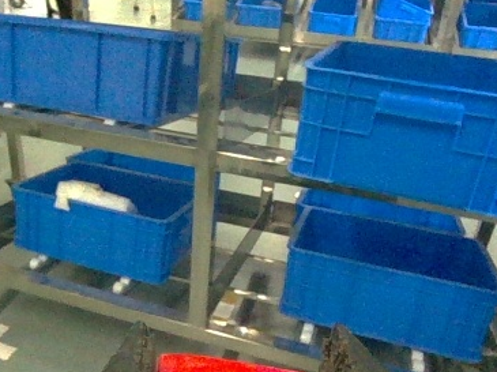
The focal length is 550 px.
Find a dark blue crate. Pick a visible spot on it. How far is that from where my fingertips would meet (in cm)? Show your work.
Where the fingertips would meet: pixel (231, 343), depth ≈ 10.1 cm
Dark blue crate: pixel (417, 288), depth ≈ 110.6 cm
Ahead = object depth − fingertip depth = 110.6 − 10.1 = 100.5 cm
Right of the fingertips ≈ 46.7 cm
Down from the fingertips ≈ 11.7 cm
Distance = √(ahead² + right² + down²) = √(100.5² + 46.7² + 11.7²) = 111.4 cm
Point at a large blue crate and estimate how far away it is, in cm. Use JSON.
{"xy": [432, 127], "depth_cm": 73.2}
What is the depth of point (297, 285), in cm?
120.0
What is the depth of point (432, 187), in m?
0.767
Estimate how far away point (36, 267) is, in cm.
136.7
